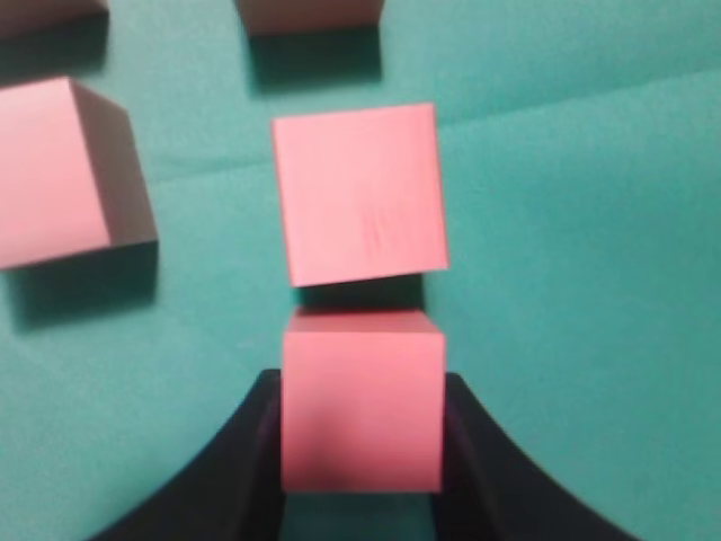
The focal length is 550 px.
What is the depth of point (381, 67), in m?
0.128
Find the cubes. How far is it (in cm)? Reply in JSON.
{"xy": [362, 400], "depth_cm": 10.0}
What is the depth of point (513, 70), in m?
0.131
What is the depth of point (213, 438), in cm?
8.7
